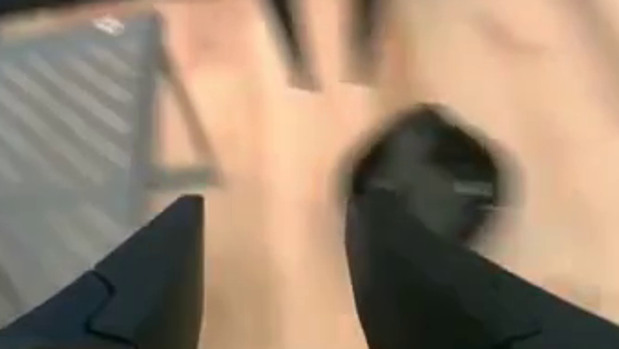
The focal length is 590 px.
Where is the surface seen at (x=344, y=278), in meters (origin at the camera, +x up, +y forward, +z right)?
(-0.057, 0.338, 0.017)

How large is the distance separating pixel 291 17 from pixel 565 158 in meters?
0.22

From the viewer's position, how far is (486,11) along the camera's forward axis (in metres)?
0.44

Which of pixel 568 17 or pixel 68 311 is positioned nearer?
pixel 68 311

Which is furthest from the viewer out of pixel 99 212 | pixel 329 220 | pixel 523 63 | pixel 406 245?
pixel 523 63

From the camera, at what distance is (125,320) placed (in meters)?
0.06

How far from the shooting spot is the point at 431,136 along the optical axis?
0.35 metres

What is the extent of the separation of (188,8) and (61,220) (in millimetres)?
306

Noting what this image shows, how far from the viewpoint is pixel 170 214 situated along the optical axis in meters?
0.09

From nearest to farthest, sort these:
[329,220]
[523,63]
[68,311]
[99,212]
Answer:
[68,311]
[99,212]
[329,220]
[523,63]

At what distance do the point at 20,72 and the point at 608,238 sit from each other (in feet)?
1.02

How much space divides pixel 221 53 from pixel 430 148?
0.18 meters

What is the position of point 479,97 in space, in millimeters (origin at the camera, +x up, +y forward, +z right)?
(50, 395, 107)

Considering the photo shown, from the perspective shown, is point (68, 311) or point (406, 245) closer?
point (68, 311)

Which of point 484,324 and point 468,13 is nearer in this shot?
point 484,324

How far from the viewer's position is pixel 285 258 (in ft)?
1.14

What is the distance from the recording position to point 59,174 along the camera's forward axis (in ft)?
0.74

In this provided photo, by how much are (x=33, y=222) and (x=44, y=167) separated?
0.03 m

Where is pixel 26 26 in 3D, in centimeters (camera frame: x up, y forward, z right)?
(13.3, 49.6, -25.6)

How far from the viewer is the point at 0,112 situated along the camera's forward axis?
24.9 centimetres

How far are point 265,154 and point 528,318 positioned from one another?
0.33 m

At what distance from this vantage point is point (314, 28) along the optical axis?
0.45 metres

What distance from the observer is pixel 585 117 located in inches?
14.89
